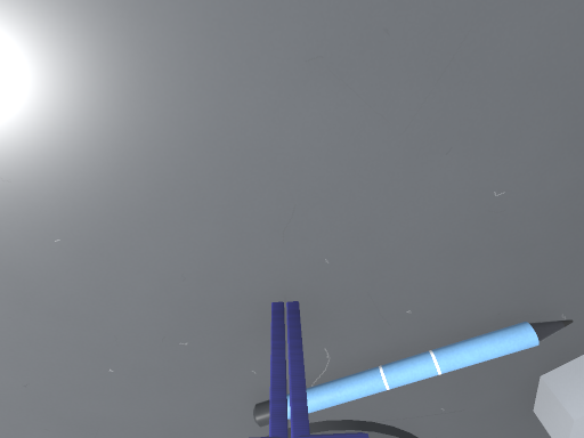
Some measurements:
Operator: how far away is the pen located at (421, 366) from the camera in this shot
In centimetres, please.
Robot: 11.8 centimeters
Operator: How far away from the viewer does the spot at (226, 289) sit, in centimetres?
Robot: 11.0 centimeters
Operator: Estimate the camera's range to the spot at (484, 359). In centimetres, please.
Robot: 11.6 centimeters
